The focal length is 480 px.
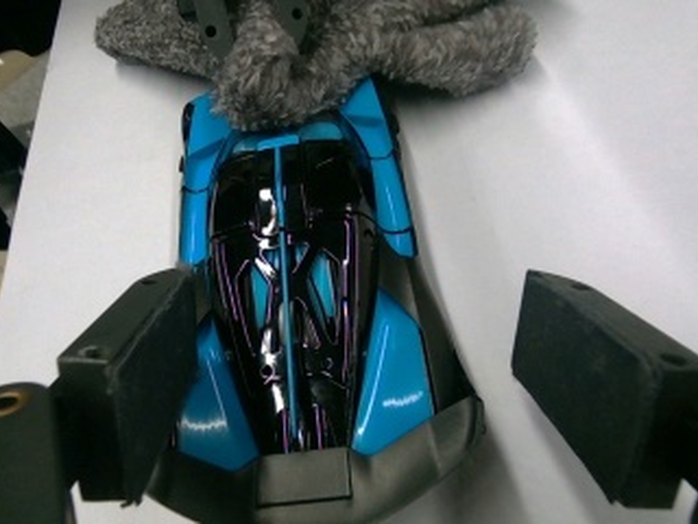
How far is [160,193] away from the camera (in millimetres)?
168

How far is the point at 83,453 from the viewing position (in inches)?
2.37

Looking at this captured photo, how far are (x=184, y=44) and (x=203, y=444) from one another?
0.495ft

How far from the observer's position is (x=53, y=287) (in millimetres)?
152

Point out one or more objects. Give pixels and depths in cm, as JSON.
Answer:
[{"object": "blue toy car", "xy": [293, 295], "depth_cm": 11.0}]

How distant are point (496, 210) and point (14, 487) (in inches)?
5.34

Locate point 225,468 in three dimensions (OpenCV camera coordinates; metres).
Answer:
(-0.024, 0.041, 0.092)

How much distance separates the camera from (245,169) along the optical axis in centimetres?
12.8

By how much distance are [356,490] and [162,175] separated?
133mm

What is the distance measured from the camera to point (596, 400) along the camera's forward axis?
72mm

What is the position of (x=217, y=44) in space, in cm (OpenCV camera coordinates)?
(-3.8, -6.3, 13.4)

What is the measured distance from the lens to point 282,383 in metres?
0.102

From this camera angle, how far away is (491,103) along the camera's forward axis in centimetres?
17.2

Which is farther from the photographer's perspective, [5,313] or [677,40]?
[677,40]

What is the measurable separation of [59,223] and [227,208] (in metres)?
0.086

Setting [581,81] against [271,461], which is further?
[581,81]

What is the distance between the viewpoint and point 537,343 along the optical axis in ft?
0.279

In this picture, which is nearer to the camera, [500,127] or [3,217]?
[500,127]
